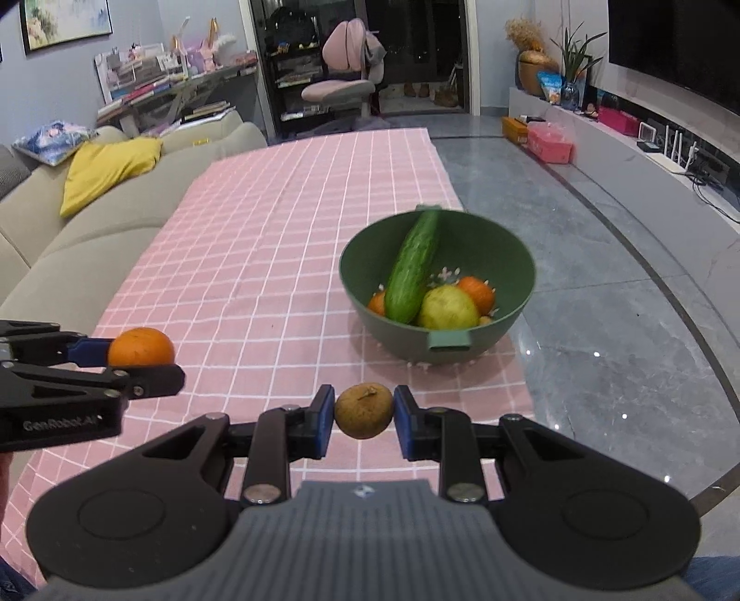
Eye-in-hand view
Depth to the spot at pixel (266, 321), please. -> roughly 413 millimetres
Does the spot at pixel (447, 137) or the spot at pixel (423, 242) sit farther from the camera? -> the spot at pixel (447, 137)
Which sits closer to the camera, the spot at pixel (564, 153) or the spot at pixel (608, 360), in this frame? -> the spot at pixel (608, 360)
